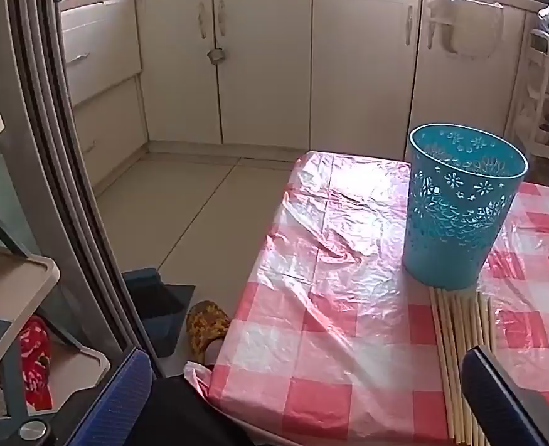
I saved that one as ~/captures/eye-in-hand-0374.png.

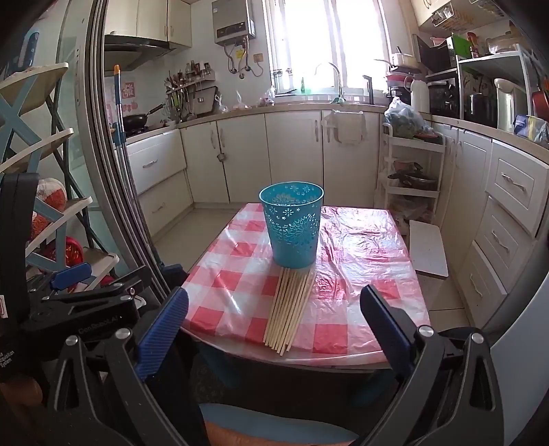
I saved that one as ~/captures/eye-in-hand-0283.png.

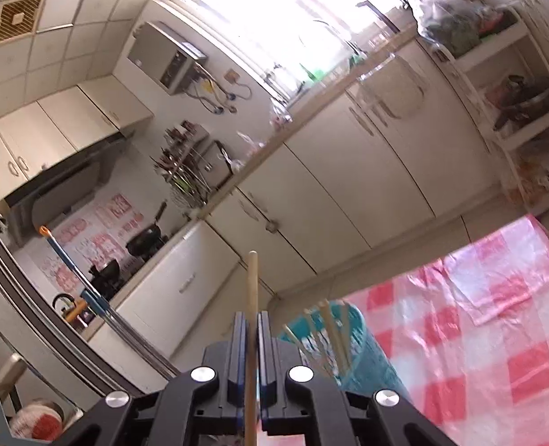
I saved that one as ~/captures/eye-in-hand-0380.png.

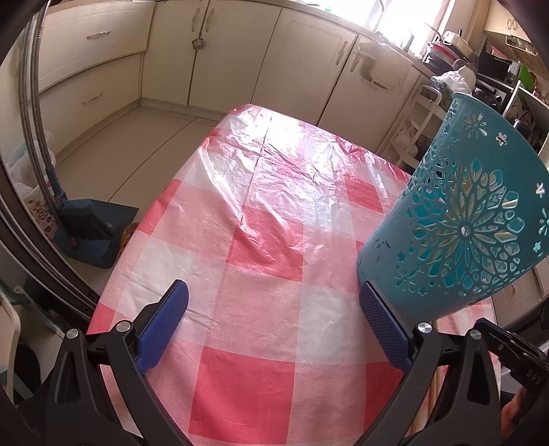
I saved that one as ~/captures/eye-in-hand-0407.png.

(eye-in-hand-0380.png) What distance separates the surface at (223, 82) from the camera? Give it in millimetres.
About 1642mm.
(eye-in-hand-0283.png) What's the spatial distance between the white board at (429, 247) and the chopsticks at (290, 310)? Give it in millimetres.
About 685mm.
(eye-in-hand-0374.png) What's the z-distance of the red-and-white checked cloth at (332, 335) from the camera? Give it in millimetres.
About 363mm.
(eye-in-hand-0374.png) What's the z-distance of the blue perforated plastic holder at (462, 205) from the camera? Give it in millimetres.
About 337mm.
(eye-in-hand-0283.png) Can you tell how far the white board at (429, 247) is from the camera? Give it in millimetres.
About 683mm.
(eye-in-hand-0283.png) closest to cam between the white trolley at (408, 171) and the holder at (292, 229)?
The holder.
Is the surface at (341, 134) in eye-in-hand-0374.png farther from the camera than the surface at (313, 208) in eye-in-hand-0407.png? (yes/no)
Yes.
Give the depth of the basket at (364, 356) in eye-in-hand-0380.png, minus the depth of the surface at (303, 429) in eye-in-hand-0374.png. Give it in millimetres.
-92mm.
